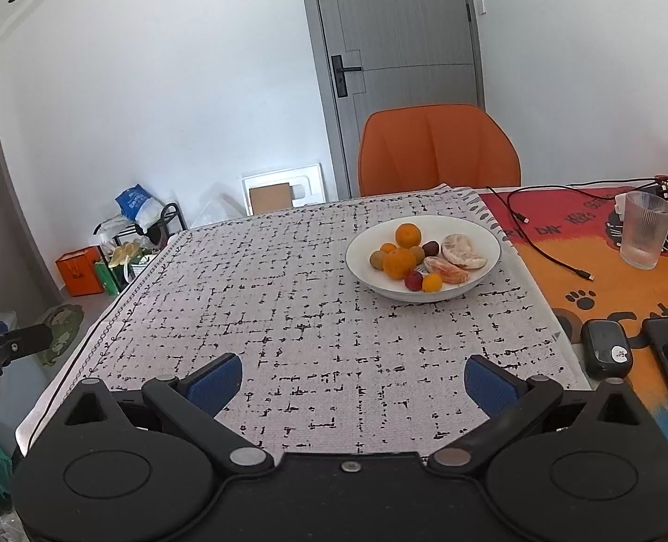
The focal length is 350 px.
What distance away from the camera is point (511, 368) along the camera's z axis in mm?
296

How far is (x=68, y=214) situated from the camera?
207.3cm

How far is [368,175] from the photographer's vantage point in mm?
882

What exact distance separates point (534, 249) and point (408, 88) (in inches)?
59.36

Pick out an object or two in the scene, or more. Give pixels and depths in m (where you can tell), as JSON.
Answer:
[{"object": "glass", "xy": [644, 231]}, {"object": "white bowl", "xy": [490, 263], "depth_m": 0.411}, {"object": "orange chair", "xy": [439, 149], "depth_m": 0.939}]

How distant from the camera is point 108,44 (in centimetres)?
147.7

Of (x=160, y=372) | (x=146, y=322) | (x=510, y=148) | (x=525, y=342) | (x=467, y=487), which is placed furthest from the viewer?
(x=510, y=148)

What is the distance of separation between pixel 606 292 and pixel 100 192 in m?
2.649

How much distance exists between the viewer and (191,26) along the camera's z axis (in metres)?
1.481

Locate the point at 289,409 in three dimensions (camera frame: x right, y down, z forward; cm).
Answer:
(-4.3, 13.1, 31.1)

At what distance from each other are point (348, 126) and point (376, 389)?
67.26 inches

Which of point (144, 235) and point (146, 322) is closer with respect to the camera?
point (146, 322)

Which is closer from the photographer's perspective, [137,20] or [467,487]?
[467,487]

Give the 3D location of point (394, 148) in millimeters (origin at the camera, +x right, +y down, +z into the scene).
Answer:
(164, -338, 908)

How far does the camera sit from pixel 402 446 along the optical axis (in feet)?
0.844

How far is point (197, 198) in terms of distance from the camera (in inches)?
79.98

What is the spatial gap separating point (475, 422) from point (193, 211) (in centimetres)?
213.8

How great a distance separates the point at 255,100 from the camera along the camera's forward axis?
1726mm
